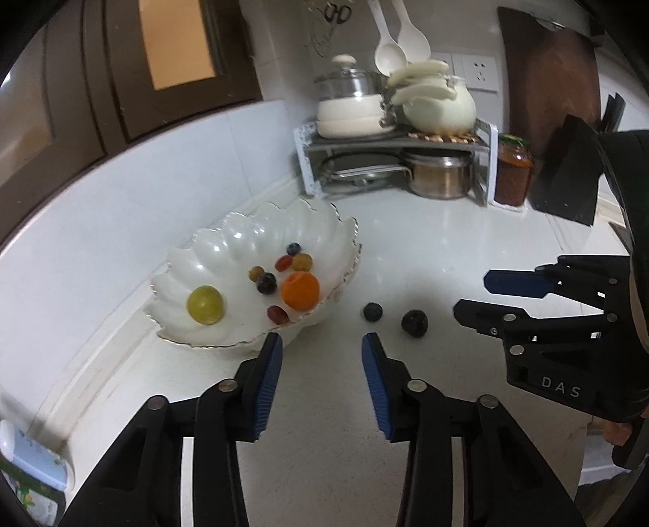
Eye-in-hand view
Q1. Which one is closer up, the point at (x=175, y=138) or the point at (x=418, y=183)?
A1. the point at (x=175, y=138)

Q2. Find the distance between the point at (x=260, y=319) and the camera. Give it in millimeters.
A2. 292 mm

Q3. depth of the point at (x=515, y=264) relative to the point at (x=361, y=394), how much more
Give it in millimeters.
A3. 80 mm

Q4. Report the depth value at the point at (x=293, y=392). Give it in millimeters.
A4. 221 mm

Q5. What's the distance from my viewpoint to the point at (x=511, y=357)? Give it in millimeters.
A5. 82 mm

